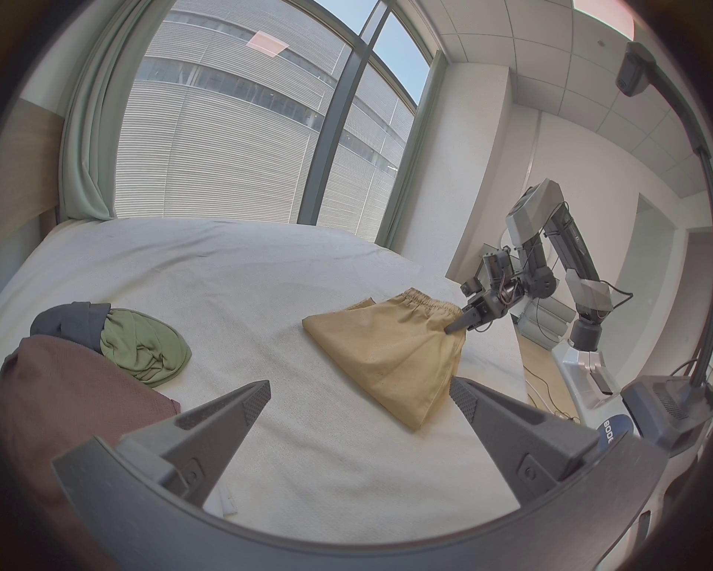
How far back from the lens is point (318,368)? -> Approx. 10.7 inches
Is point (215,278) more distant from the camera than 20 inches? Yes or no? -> No
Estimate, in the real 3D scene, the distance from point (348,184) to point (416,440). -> Approx. 71.2 inches
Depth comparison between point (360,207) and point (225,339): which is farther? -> Point (360,207)
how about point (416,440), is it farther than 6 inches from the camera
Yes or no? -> Yes
